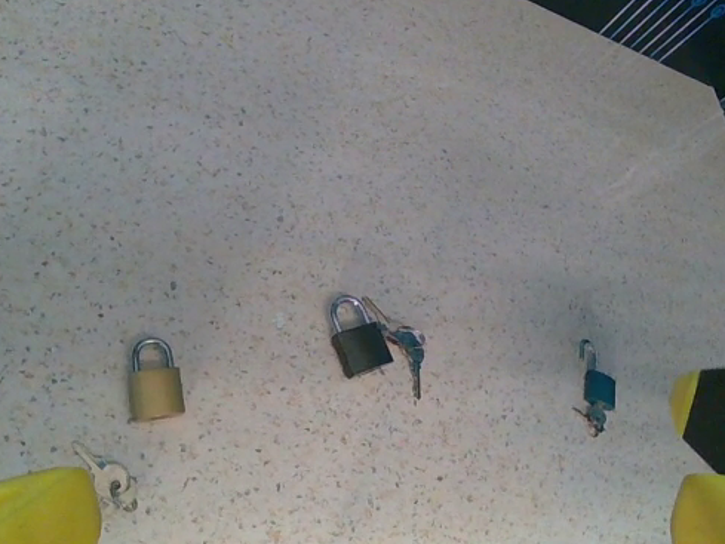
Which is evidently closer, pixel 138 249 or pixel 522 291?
pixel 138 249

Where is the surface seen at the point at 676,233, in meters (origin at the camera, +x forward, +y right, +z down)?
(0.599, 0.331, -0.041)

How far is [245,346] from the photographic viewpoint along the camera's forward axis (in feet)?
1.08

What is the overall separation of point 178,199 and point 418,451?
0.695 feet

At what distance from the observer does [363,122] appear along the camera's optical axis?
45.1 centimetres

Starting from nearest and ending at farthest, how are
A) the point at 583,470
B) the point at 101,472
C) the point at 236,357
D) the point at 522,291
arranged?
1. the point at 101,472
2. the point at 236,357
3. the point at 583,470
4. the point at 522,291

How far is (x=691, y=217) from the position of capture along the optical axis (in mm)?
629

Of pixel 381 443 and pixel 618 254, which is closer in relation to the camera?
pixel 381 443

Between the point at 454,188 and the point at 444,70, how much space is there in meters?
0.13

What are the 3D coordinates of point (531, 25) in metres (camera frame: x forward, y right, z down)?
(0.634, 0.185, -0.269)

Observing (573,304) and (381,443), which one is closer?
(381,443)

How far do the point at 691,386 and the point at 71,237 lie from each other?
0.33 m

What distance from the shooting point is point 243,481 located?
29.9 centimetres

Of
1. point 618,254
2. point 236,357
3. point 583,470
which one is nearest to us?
point 236,357

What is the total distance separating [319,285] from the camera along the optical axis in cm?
37.0

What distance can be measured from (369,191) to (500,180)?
0.14m

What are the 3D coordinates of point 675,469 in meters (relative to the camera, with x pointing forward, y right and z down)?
(0.451, 0.252, 0.159)

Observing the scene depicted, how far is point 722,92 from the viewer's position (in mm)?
814

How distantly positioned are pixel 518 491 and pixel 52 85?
0.38m

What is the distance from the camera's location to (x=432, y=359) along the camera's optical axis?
0.39 meters

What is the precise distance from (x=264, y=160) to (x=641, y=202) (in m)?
0.41

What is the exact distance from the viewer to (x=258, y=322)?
1.117 feet

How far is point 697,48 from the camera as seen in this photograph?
74.0 centimetres
